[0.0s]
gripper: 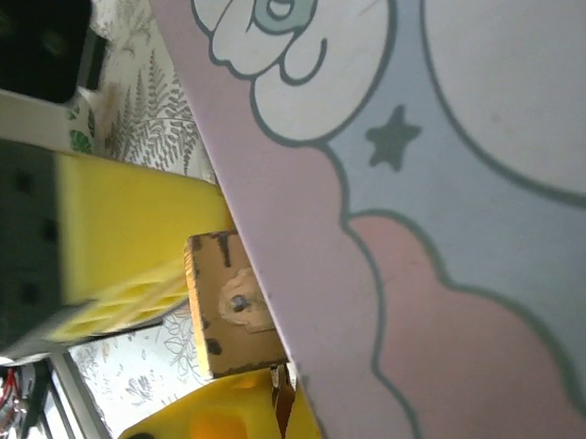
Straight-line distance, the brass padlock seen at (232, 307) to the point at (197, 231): 25 mm.
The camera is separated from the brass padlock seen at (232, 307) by 81 mm.
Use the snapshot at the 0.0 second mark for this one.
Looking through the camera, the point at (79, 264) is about 87 mm away.
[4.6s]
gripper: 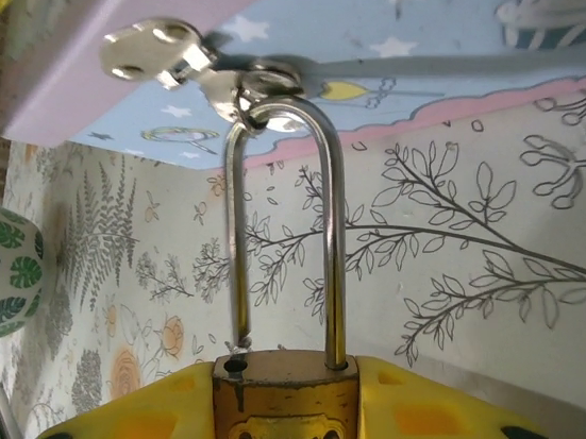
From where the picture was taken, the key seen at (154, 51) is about 66 mm away.
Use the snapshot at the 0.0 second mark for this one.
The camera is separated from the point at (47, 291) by 90 mm.
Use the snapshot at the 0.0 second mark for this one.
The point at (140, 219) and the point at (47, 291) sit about 26 mm from each other.
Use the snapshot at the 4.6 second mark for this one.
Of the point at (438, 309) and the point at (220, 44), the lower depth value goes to the point at (220, 44).
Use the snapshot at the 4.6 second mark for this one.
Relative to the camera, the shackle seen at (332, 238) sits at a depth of 79 mm.
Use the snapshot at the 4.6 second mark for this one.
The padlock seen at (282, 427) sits 77 mm from the camera.
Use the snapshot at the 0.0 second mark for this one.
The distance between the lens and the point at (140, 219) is 93 mm.
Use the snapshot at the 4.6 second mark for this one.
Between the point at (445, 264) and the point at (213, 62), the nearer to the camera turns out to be the point at (213, 62).
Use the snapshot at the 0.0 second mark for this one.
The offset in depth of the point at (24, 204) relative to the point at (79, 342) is -29 mm.
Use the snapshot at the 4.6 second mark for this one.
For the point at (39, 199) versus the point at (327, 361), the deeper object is the point at (39, 199).
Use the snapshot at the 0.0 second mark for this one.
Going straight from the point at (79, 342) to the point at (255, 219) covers 87 mm.
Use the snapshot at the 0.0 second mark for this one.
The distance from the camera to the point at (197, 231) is 98 mm.
